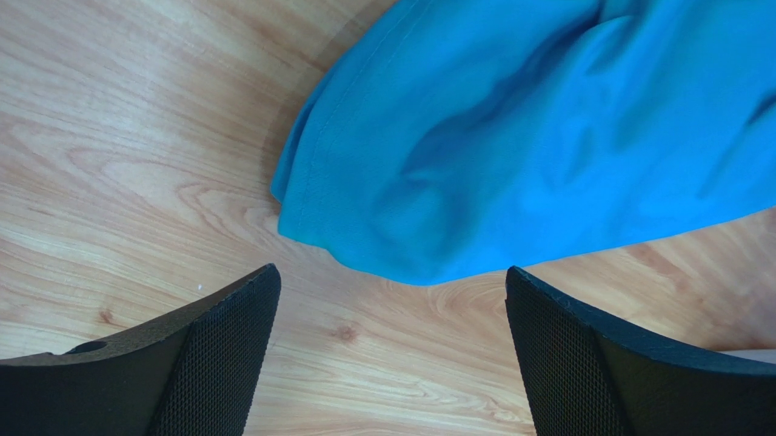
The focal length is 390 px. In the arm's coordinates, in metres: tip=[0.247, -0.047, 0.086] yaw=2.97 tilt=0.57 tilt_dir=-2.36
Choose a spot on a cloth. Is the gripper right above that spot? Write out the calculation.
Cloth: at (526, 132)
Spot straight below the gripper: (354, 217)
Error right in the picture ≈ 0.084 m
Error up in the picture ≈ 0.040 m
Picture right, in the arm's axes = (cos(yaw), sin(yaw)) = (cos(2.97), sin(2.97)) = (-0.985, 0.171)
Picture up, in the arm's axes = (-sin(yaw), cos(yaw)) = (-0.171, -0.985)
Move = error right * picture right + error up * picture up = 0.084 * (-0.985, 0.171) + 0.040 * (-0.171, -0.985) = (-0.090, -0.025) m
Target = tip + move = (0.247, -0.047) + (-0.090, -0.025) = (0.157, -0.072) m
Distance to move = sqrt((-0.090)^2 + (-0.025)^2) = 0.093 m
Lined up (within 0.02 m)? 0.093 >= 0.02, so no
